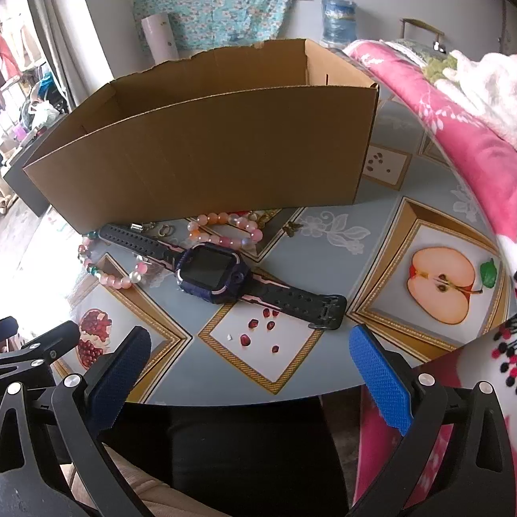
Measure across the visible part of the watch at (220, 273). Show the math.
True span ≈ 3.8 cm
Opposite edges: (212, 302), (228, 248)
Span in the image = √((228 - 212)² + (302 - 248)²) = 56 px
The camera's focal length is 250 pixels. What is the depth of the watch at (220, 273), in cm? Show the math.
Distance from the camera = focal length × true span / span in the image = 250 × 3.8 / 56 = 17.0 cm
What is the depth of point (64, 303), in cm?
18.9
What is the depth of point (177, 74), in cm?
23.8
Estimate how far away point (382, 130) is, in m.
0.229
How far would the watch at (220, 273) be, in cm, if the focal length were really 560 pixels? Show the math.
Distance from the camera = focal length × true span / span in the image = 560 × 3.8 / 56 = 38.0 cm
